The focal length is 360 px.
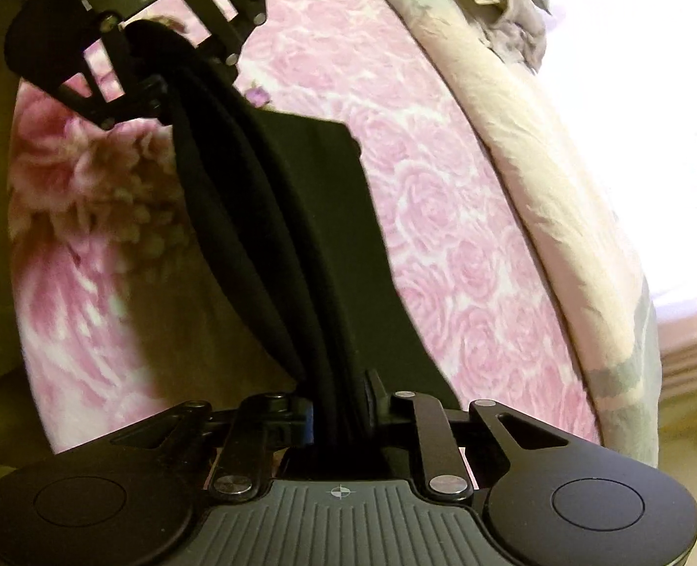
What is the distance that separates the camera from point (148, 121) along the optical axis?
0.249m

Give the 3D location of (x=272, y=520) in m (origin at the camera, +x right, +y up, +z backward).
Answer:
(-0.011, -0.036, -0.047)

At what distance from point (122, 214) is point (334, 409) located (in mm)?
216

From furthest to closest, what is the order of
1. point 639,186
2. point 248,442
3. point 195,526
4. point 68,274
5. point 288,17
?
1. point 639,186
2. point 288,17
3. point 68,274
4. point 248,442
5. point 195,526

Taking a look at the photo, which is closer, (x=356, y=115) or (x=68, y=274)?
(x=68, y=274)

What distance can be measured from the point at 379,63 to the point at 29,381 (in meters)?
0.595

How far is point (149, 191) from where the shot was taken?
237mm

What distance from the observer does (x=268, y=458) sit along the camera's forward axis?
0.066 m

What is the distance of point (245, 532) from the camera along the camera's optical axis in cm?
4.3

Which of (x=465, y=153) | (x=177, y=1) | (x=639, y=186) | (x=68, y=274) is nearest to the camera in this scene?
(x=68, y=274)

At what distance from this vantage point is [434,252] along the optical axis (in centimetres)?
41.4

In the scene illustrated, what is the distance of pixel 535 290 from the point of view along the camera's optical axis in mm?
564

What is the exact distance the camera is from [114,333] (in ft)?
0.645

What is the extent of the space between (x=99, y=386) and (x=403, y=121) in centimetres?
48.0

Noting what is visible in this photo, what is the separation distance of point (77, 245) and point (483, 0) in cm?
105.4

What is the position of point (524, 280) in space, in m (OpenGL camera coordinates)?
(0.285, 0.007, -0.546)

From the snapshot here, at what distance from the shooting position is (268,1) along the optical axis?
408 millimetres

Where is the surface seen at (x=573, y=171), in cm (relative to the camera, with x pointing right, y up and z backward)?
(51.1, 25.6, -69.4)

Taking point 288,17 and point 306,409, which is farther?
point 288,17

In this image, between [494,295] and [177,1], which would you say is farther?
[494,295]

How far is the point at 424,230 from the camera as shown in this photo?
417 millimetres

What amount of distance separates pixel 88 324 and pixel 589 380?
787 mm

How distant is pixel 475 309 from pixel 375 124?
10.30 inches
